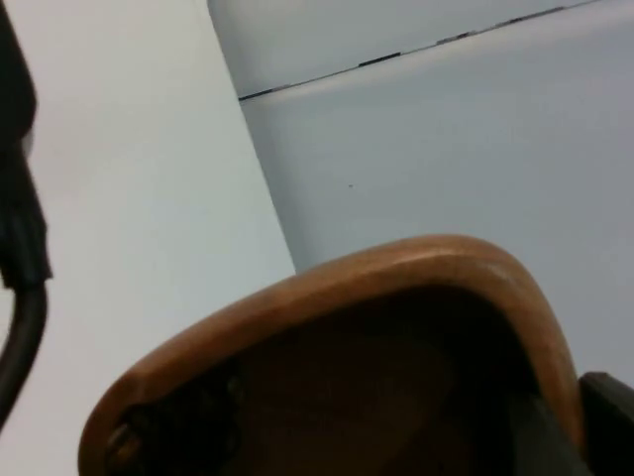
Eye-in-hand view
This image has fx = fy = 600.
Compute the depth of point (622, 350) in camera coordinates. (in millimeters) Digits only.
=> 553
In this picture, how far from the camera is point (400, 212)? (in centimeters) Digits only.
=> 59.5
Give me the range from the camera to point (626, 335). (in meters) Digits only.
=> 0.544
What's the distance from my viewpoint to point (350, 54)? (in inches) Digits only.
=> 21.7
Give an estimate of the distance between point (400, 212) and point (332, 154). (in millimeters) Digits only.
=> 90
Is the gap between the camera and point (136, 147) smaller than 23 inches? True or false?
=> true
